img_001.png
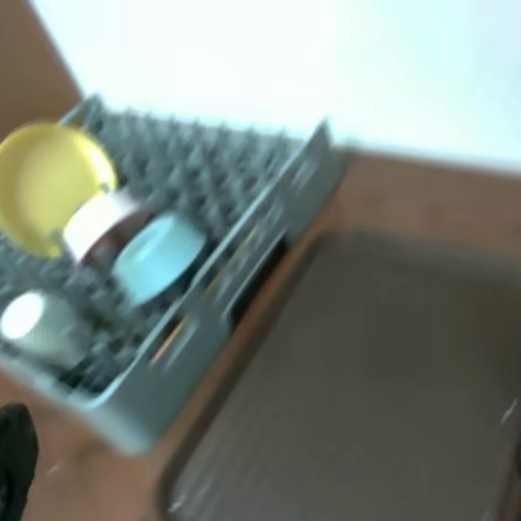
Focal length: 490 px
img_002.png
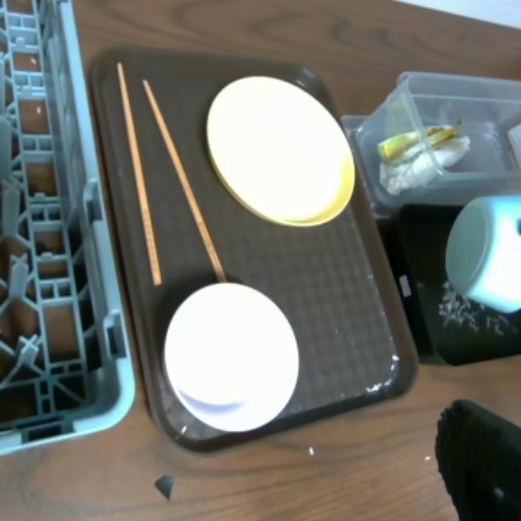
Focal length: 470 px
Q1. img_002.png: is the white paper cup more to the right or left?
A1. right

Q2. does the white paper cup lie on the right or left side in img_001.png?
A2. left

